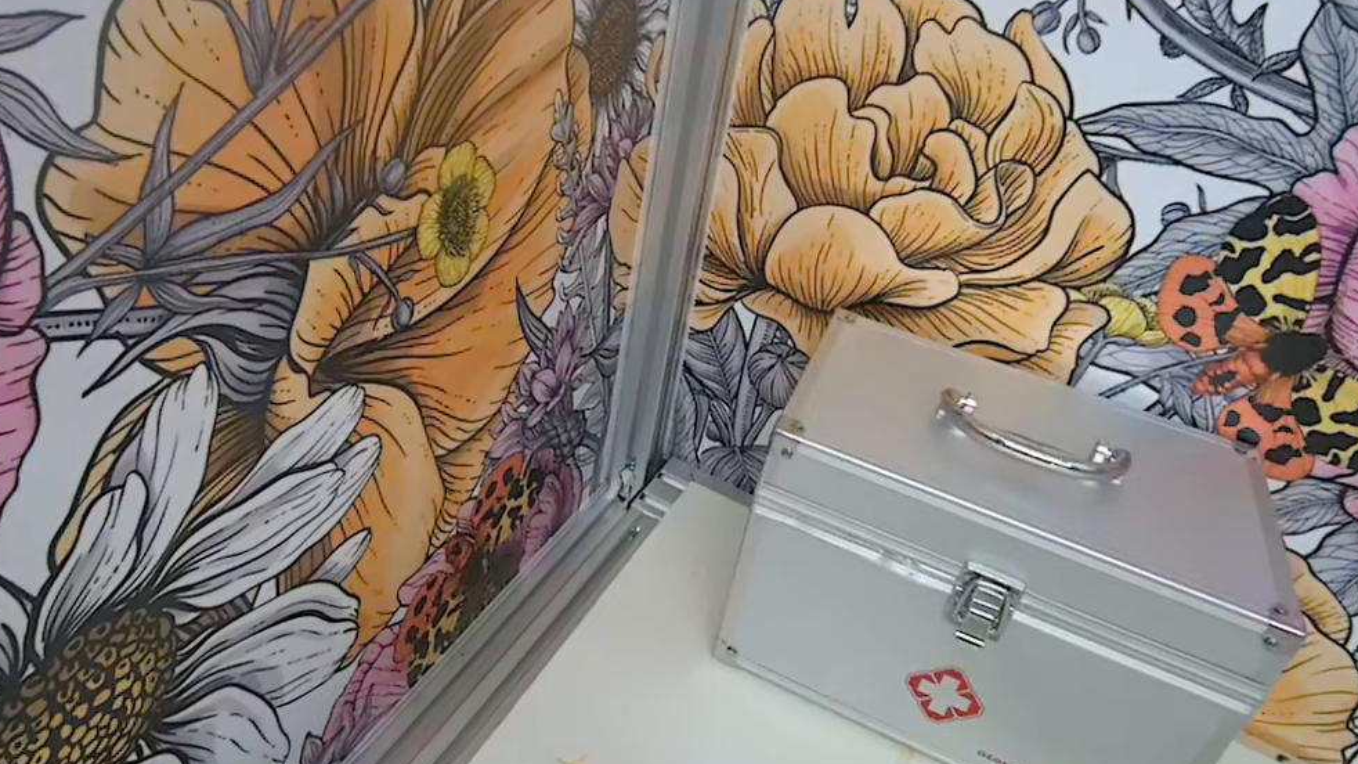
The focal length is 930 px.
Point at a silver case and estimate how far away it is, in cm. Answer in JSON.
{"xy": [1155, 627], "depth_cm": 43.8}
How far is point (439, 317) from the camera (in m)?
0.453
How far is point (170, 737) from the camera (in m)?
0.386
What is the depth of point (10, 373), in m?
0.266
